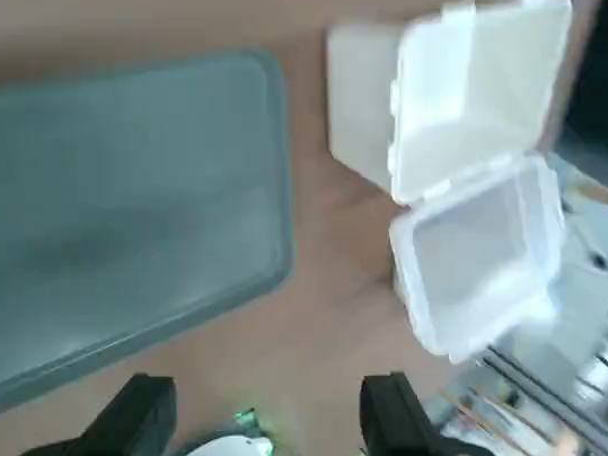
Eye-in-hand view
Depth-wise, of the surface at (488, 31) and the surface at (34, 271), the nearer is the surface at (34, 271).
